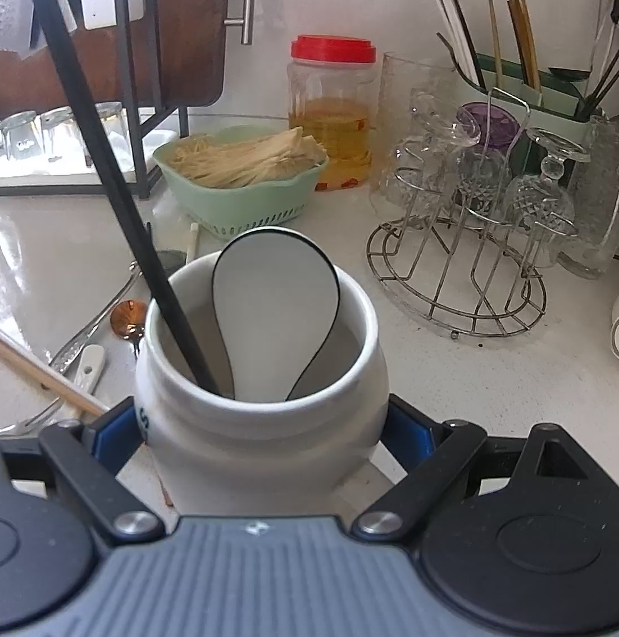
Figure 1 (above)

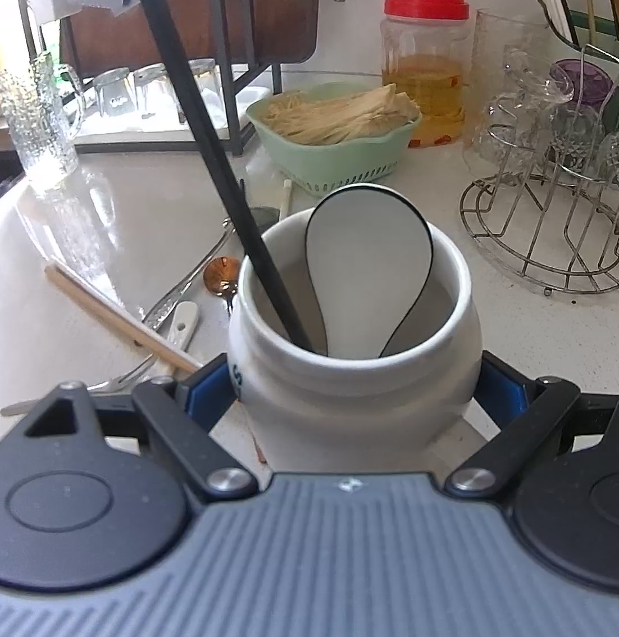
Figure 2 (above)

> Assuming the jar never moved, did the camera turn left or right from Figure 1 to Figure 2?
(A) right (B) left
B
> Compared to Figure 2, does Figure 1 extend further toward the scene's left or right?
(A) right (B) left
A
